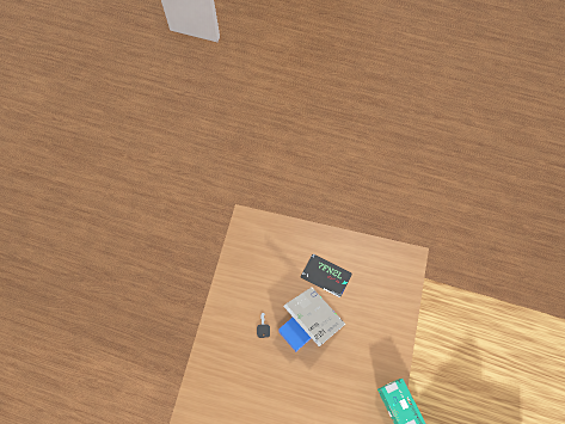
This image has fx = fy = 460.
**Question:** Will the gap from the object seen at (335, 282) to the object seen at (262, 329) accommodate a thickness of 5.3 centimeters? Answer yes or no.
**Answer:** yes

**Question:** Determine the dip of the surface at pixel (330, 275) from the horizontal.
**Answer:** 0°

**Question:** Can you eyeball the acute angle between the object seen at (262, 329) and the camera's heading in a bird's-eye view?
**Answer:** 2°

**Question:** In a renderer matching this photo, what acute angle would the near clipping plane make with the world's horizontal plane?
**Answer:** 23°

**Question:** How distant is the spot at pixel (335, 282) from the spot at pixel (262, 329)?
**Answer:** 16.4 centimeters

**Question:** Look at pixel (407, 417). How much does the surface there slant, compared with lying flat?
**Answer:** 0°

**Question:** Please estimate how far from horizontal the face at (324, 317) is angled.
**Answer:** 41°

